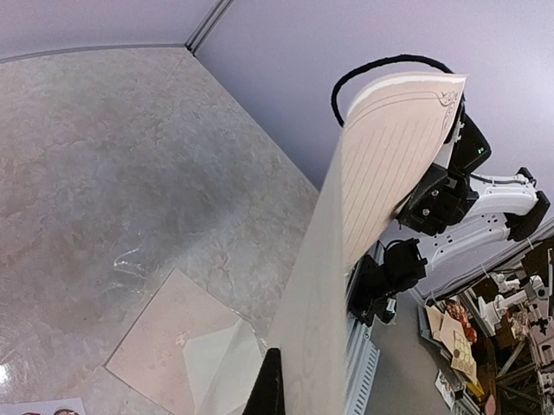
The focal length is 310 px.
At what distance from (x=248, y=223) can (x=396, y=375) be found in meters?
0.435

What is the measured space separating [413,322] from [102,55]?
0.949 meters

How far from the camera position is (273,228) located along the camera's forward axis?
55.3 centimetres

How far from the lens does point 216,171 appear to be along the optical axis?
536mm

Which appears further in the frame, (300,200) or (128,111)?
(300,200)

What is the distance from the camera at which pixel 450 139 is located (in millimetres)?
262

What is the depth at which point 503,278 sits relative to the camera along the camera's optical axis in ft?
3.416

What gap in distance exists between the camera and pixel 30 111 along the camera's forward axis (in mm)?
325

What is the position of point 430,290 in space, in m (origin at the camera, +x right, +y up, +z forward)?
(0.456, -0.245, 0.815)

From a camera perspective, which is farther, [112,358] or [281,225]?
[281,225]

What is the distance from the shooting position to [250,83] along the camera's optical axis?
786mm

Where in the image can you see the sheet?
(389, 164)

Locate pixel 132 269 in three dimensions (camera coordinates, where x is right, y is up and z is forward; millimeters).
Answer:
(-173, -73, 331)

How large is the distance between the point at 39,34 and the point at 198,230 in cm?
46.4

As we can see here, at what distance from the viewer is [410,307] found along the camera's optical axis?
0.741 m

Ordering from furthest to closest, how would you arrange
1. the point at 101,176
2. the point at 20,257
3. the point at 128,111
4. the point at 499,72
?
the point at 499,72 > the point at 128,111 > the point at 101,176 > the point at 20,257

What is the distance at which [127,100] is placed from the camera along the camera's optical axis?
0.477 m

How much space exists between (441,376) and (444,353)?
0.072 meters
